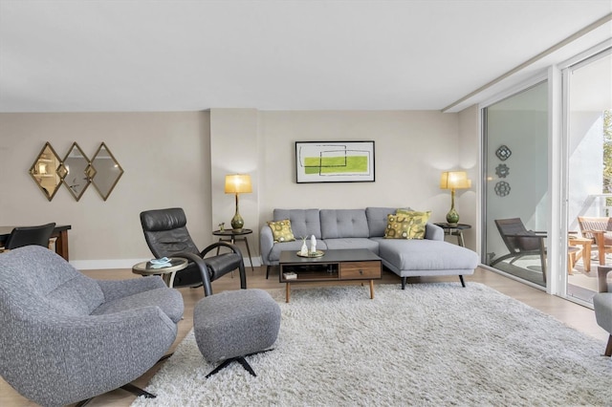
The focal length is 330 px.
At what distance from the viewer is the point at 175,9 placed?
2.38 metres

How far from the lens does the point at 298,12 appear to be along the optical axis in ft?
8.02

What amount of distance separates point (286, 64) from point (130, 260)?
12.9 feet

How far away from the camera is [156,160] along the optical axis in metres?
5.20

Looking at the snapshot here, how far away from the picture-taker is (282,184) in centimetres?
534

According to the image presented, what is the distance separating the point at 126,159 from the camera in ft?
17.0

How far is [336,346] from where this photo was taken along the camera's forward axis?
241 centimetres

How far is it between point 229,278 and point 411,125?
148 inches

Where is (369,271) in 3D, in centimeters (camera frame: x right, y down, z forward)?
(66, 71, 338)

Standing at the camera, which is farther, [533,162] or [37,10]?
[533,162]

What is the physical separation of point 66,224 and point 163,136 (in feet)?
6.78

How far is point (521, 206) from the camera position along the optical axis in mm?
4047

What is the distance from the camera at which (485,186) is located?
16.0 ft

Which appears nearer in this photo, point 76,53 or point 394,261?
point 76,53

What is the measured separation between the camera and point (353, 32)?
9.06ft

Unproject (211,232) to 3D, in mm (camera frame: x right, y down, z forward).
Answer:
(-1481, 459, 5117)

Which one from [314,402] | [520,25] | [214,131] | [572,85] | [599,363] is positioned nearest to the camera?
[314,402]

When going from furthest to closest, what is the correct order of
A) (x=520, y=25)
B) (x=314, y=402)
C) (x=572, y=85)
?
(x=572, y=85), (x=520, y=25), (x=314, y=402)

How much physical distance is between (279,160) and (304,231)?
126cm

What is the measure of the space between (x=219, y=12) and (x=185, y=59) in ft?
3.27

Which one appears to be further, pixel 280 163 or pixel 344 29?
pixel 280 163

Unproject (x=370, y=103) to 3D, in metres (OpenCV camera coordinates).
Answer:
(0.99, -1.53, 4.97)

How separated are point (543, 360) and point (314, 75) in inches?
131
